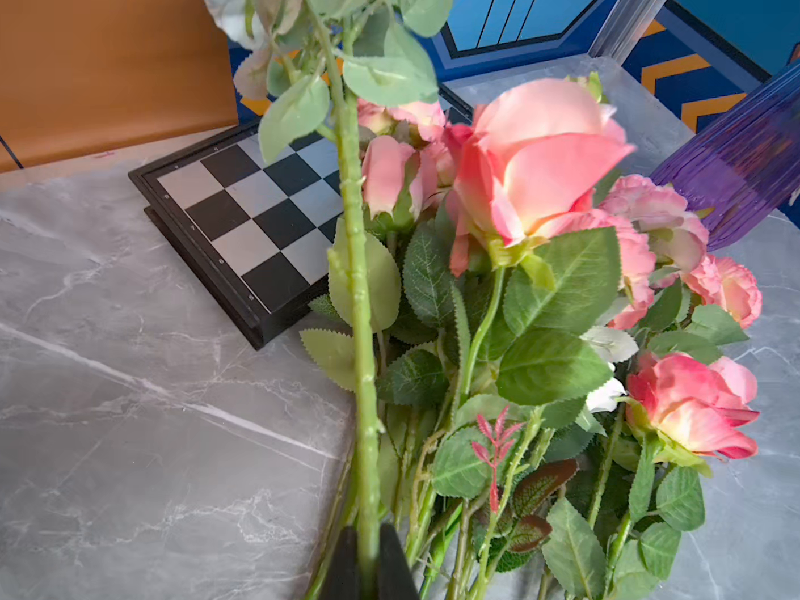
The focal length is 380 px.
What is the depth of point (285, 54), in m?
0.134
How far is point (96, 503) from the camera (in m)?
0.230
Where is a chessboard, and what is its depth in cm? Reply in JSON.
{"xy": [247, 216], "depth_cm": 29.3}
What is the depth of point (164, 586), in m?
0.218
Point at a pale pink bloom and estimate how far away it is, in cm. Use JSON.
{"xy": [693, 398], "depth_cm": 24.5}
